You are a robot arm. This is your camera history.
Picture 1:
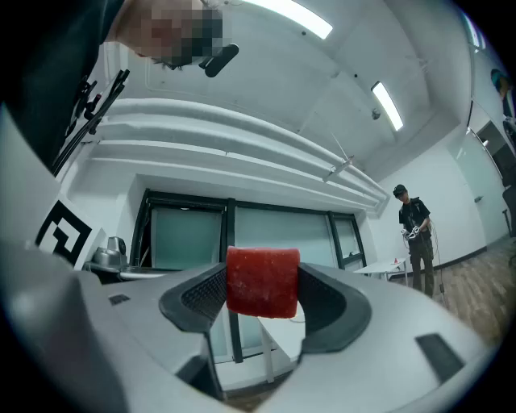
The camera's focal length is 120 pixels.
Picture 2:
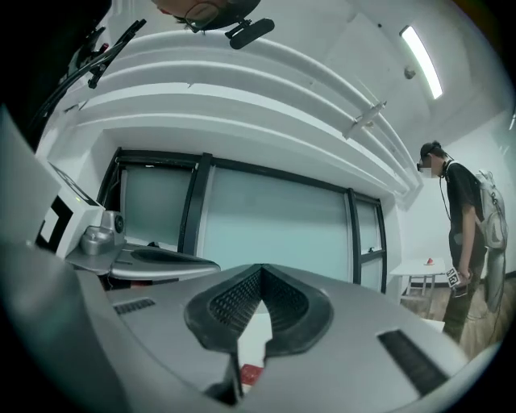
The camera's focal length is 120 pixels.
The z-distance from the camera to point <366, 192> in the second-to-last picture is 1.88 metres.
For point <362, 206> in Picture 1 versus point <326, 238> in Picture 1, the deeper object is point <362, 206> in Picture 1.
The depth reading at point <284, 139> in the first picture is 0.90 metres.
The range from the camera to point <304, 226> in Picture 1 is 1.72 metres.
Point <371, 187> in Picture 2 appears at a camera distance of 1.27 metres.
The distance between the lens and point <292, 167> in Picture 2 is 1.06 metres.
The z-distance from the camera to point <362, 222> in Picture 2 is 1.43 metres.
